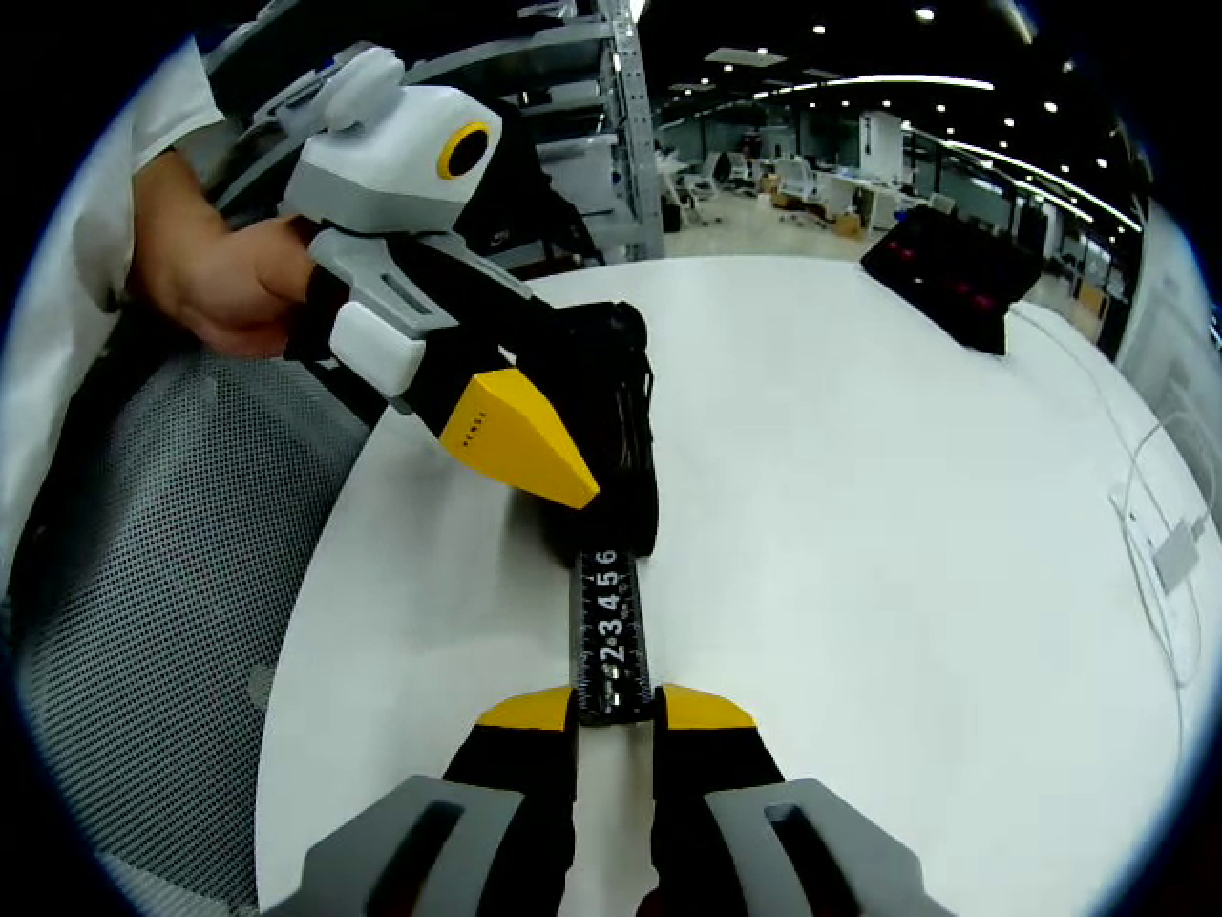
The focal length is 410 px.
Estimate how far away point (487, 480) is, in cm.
21.7
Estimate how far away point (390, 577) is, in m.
0.173
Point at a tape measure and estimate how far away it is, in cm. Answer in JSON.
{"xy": [613, 686], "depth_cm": 10.9}
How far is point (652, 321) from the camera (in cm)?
33.1
